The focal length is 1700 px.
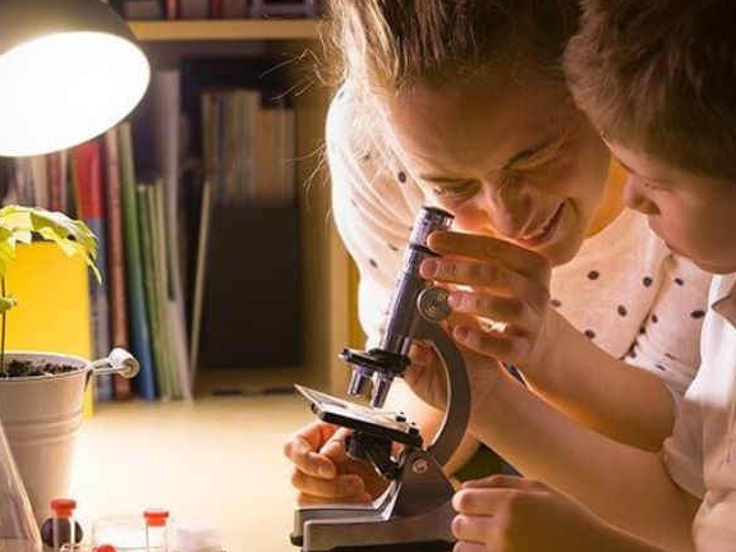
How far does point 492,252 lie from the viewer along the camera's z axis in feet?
5.24

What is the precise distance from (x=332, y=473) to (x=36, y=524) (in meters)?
0.29

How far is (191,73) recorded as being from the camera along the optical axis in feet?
8.63

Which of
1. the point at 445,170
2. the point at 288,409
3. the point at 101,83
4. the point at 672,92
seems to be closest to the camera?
the point at 672,92

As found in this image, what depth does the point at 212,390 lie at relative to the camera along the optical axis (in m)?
2.38

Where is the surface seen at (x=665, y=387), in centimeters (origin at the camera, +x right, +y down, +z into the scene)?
(32, 12, 182)

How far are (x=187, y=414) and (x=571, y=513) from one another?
90cm

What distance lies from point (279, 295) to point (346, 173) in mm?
577

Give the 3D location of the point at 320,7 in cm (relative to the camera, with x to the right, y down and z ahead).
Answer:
(-7, -37, 234)

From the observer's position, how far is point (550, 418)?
169 centimetres

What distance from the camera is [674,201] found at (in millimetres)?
1386

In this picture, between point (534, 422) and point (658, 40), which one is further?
point (534, 422)

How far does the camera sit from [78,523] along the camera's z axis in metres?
1.64

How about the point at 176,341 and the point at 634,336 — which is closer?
the point at 634,336

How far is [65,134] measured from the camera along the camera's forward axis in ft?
6.16

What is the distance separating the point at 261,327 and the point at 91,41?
2.36 feet

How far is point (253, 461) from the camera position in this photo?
1952 mm

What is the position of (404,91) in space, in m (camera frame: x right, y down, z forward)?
(0.03, -0.17, 1.55)

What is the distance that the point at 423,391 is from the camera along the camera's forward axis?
66.6 inches

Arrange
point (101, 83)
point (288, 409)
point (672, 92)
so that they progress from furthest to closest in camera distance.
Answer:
point (288, 409) → point (101, 83) → point (672, 92)

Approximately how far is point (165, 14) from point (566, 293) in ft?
2.37

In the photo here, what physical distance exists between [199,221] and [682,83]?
1320 millimetres

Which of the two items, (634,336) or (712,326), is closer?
(712,326)
